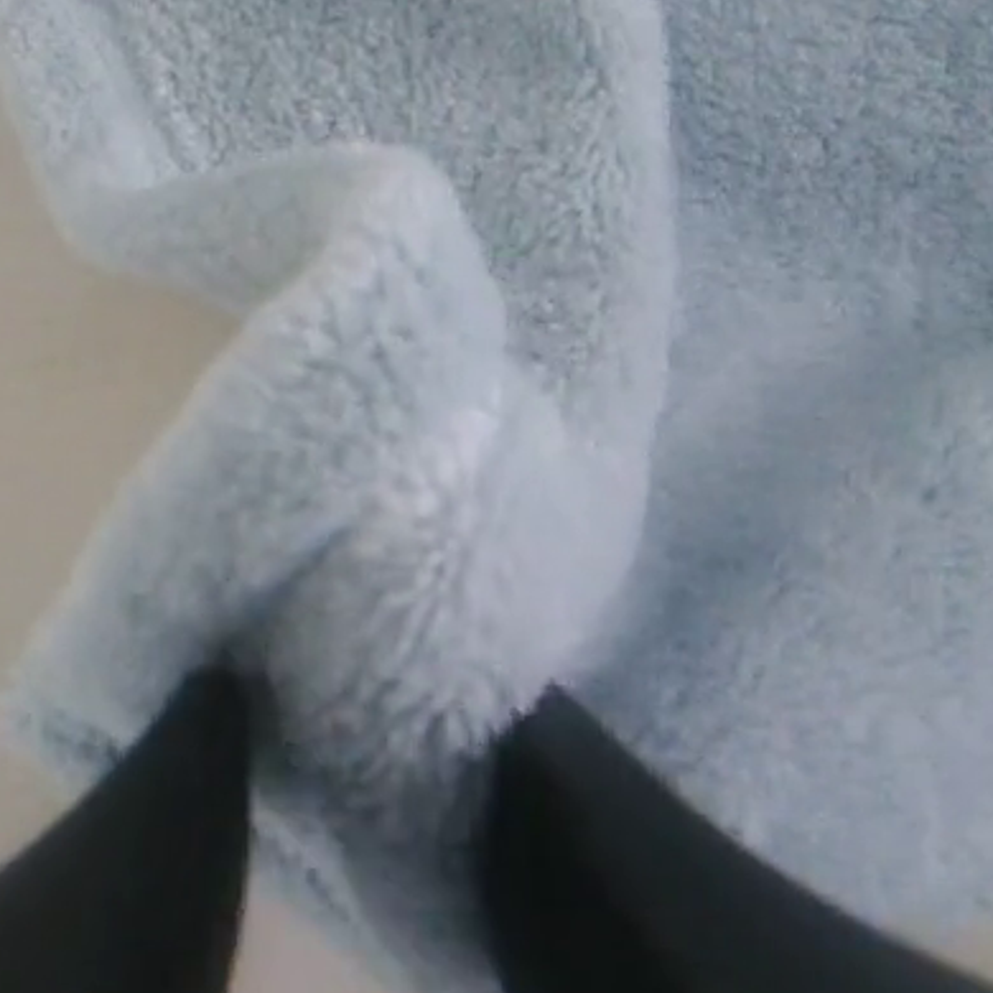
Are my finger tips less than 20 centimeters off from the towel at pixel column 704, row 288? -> Yes.
